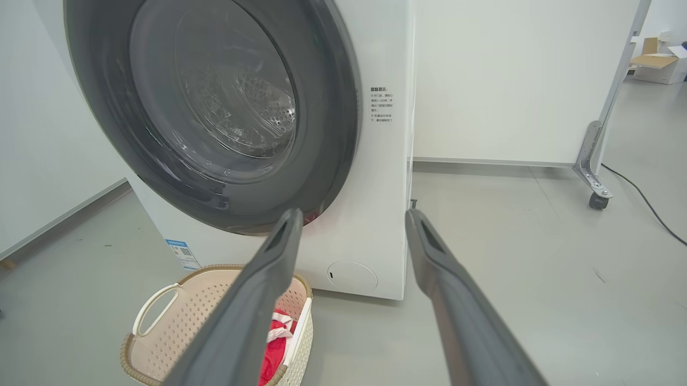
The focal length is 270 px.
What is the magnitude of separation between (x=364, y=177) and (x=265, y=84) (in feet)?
0.68

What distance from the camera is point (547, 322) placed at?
51.0 cm

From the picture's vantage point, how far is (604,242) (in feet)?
2.18

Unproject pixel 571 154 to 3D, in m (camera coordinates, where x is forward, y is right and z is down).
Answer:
(0.849, 0.758, -0.124)

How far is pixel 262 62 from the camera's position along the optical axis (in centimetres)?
38.2

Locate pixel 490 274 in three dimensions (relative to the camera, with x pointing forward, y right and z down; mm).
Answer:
(617, 349, 197)

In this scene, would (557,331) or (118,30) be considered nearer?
(118,30)

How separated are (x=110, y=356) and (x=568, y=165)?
1.38 metres

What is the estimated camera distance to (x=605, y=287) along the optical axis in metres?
0.56

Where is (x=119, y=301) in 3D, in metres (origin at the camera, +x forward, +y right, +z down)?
(0.652, -0.568, 0.282)

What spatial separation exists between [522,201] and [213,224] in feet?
2.91

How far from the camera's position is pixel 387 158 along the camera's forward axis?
1.219ft

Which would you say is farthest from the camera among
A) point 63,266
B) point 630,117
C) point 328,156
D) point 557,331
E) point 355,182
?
point 630,117

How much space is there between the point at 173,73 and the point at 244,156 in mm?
174

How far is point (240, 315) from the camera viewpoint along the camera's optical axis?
0.06 metres

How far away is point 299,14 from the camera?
0.28 meters

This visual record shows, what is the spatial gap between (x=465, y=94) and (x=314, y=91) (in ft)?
2.29

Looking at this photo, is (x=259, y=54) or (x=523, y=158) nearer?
(x=259, y=54)

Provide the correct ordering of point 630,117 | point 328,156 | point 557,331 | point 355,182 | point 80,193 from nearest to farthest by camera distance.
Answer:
point 328,156 → point 355,182 → point 557,331 → point 80,193 → point 630,117

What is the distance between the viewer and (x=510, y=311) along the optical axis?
0.54 metres

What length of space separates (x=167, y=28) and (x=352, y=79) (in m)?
0.30

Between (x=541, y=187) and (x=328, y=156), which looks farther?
(x=541, y=187)

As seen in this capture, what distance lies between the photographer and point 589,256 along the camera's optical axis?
0.63 meters
